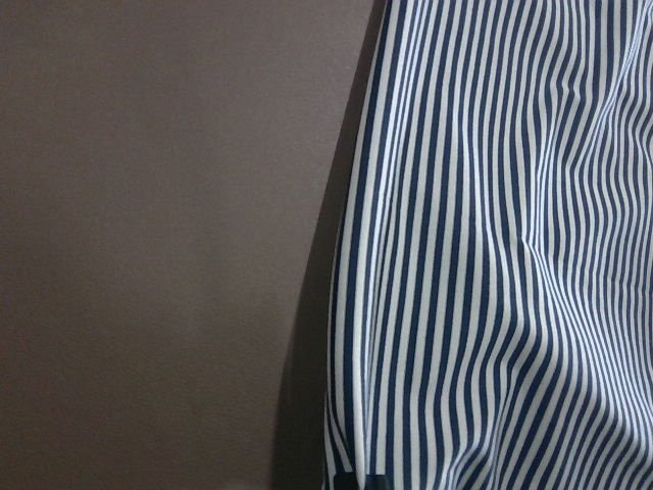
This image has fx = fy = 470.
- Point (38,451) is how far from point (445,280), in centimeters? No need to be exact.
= 15
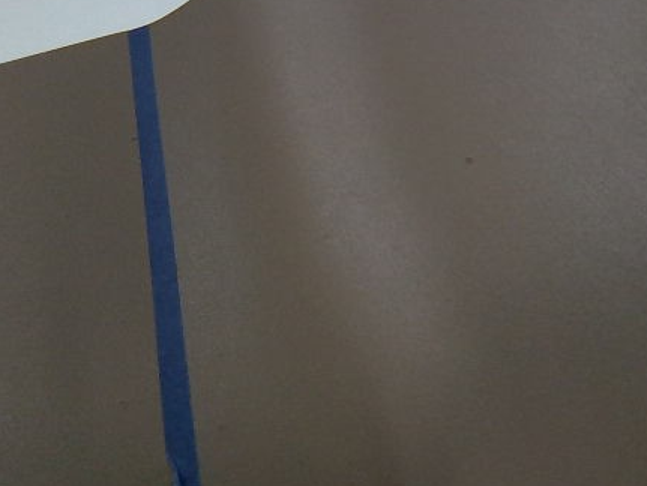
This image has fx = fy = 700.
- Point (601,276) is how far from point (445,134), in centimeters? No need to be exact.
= 8
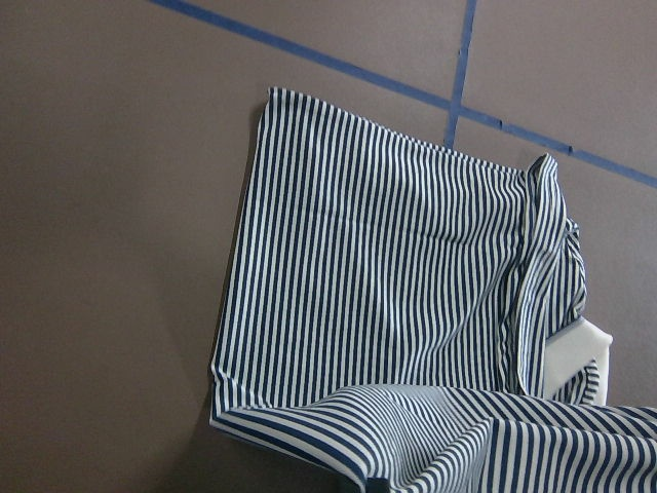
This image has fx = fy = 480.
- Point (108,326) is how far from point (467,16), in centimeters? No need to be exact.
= 40
